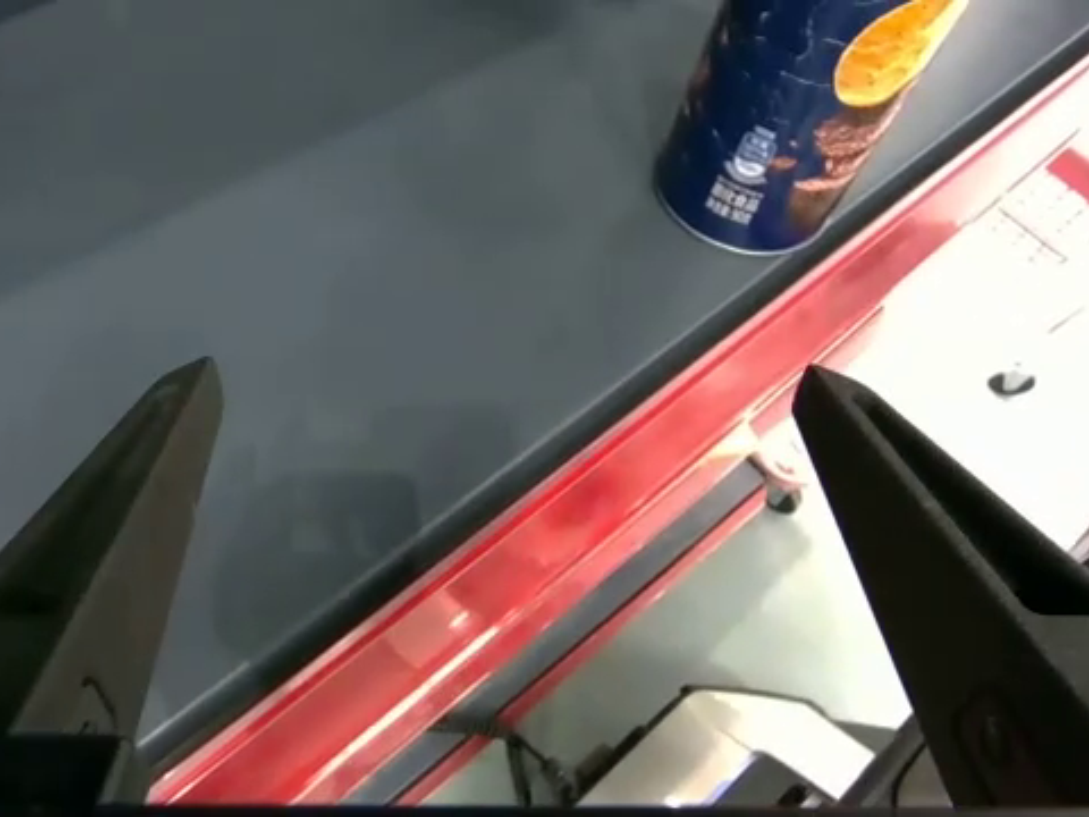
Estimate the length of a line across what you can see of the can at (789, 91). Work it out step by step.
True span: about 5.9 cm
Endpoints: (711, 41), (872, 144)
Span in pixels = sqrt((872 - 711)^2 + (144 - 41)^2) = 191 px
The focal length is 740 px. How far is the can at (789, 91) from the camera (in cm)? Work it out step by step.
Depth = focal length * true span / span in pixels = 740 * 5.9 / 191 = 22.9 cm
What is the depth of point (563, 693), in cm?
106.6
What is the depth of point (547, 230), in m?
0.262
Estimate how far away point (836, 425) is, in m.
0.116
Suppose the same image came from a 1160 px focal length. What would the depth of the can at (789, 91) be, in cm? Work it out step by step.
Depth = focal length * true span / span in pixels = 1160 * 5.9 / 191 = 35.8 cm
